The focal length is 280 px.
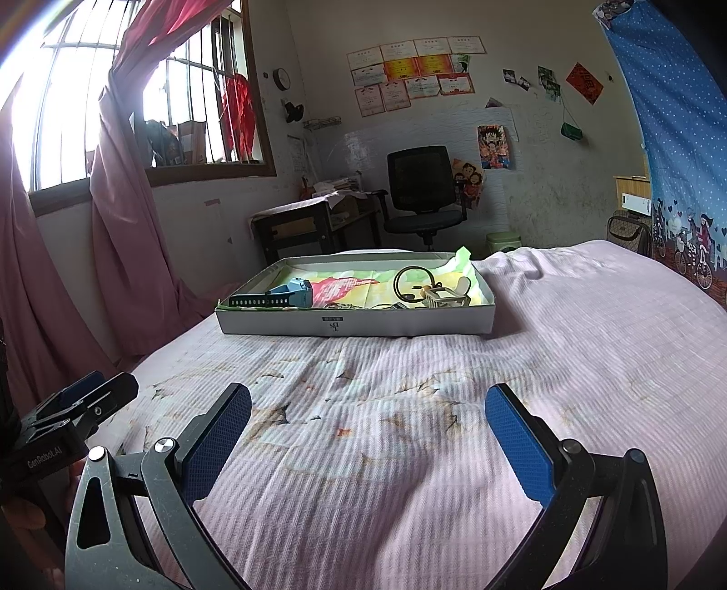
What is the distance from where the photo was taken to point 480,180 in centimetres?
192.3

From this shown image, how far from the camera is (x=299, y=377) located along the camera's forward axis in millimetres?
245

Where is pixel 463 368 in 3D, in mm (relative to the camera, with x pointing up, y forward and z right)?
(-53, 220, 82)

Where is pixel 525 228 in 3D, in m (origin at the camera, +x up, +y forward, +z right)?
(0.642, 1.975, 1.326)

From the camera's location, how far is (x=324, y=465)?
14.2 cm

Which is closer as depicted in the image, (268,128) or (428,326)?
(428,326)

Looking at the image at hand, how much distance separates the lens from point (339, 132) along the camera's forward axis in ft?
6.493

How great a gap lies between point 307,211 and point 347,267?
72.5 centimetres

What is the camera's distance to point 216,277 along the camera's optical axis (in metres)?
0.996

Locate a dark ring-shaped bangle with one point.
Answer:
(411,282)

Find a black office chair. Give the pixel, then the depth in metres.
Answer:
[425,194], 1.834 metres

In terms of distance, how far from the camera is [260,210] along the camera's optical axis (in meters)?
1.312

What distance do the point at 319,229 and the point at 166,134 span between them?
81.8cm

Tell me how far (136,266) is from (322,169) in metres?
1.891

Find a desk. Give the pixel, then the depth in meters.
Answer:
(314, 223), 1.171 meters

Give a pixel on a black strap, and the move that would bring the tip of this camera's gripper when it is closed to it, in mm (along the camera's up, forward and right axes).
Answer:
(277,295), offset (49, 210, -112)

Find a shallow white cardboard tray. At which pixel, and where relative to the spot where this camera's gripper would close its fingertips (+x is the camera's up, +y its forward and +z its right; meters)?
(355, 325), offset (0.015, 0.179, -0.013)

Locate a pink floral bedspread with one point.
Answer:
(409, 454)

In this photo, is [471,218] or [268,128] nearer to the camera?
[268,128]

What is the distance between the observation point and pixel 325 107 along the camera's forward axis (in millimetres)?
1911

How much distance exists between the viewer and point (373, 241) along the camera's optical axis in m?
2.260

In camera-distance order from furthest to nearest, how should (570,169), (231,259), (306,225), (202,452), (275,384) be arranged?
(570,169) → (306,225) → (231,259) → (275,384) → (202,452)

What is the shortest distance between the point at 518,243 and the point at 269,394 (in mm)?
1882
